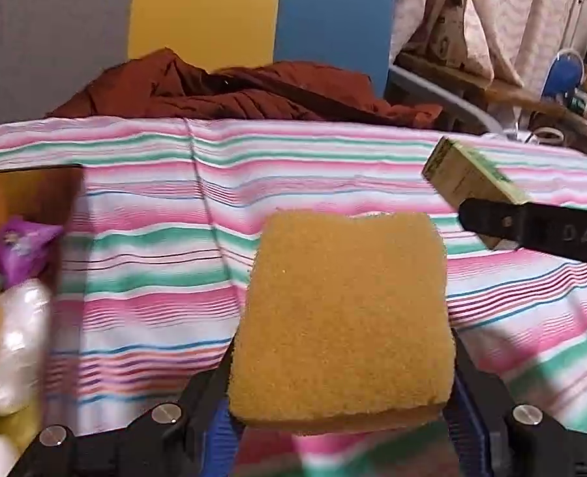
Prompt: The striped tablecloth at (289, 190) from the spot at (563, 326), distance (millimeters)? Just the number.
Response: 255

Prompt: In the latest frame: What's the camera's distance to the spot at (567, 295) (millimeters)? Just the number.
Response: 279

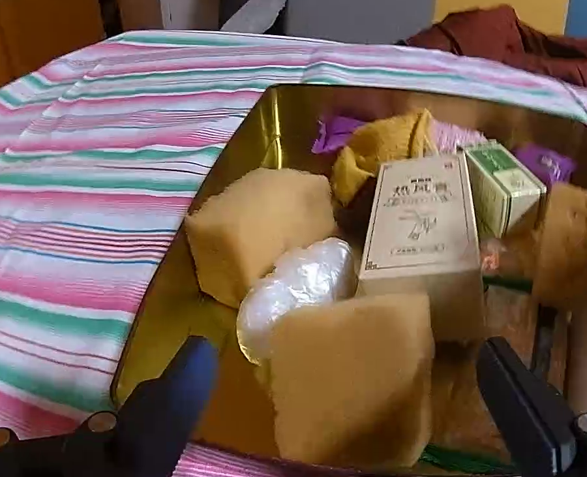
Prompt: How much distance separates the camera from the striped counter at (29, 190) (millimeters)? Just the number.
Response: 316

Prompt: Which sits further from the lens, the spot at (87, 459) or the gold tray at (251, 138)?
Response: gold tray at (251, 138)

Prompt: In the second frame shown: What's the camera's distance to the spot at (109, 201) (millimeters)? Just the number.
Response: 297

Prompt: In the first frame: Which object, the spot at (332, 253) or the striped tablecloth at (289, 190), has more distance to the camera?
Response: striped tablecloth at (289, 190)

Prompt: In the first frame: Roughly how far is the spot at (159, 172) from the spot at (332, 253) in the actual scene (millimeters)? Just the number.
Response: 281

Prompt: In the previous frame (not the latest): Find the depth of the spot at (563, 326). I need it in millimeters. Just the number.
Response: 244

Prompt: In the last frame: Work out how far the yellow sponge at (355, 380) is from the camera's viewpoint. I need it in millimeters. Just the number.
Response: 133

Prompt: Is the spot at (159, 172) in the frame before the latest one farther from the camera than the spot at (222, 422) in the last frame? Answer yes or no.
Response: yes

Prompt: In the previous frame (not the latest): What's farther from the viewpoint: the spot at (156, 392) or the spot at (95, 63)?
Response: spot at (95, 63)

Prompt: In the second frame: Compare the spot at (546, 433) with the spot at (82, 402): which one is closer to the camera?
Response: spot at (546, 433)

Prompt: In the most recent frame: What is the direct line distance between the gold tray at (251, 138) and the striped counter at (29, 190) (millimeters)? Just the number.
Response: 224

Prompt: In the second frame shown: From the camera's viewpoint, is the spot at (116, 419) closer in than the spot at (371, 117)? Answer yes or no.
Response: yes

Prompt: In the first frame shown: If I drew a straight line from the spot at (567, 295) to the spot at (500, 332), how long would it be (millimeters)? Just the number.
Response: 106

